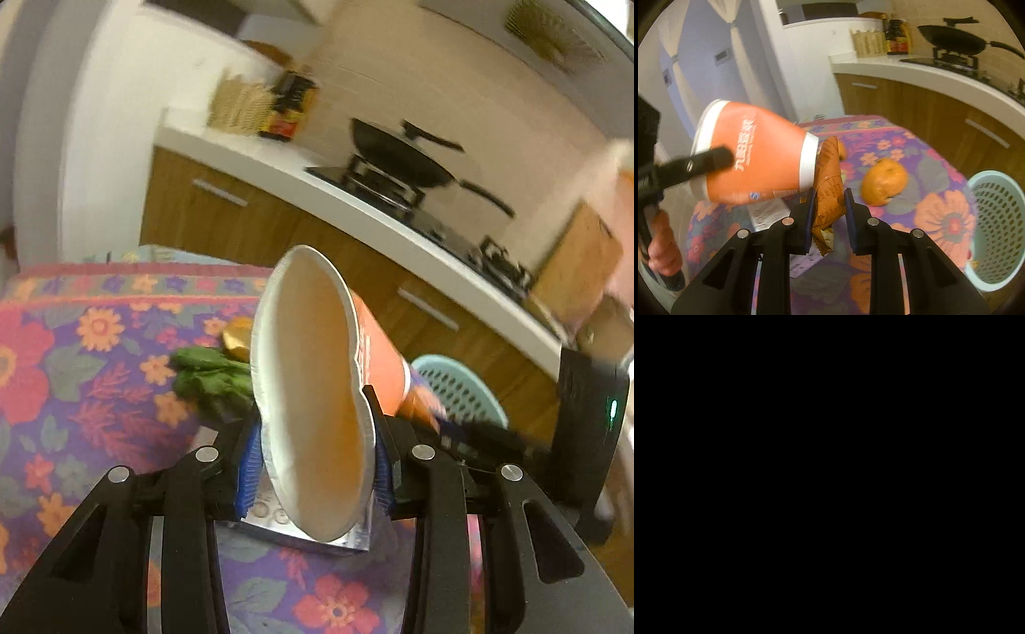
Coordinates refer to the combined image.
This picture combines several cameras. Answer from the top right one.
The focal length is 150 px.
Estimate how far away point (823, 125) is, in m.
0.376
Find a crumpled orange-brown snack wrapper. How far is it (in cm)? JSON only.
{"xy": [829, 183], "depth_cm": 10.6}
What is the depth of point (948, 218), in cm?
13.1
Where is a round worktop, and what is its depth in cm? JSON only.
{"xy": [923, 145], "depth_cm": 23.5}
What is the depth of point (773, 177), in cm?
10.9
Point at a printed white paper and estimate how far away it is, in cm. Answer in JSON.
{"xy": [766, 210], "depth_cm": 17.4}
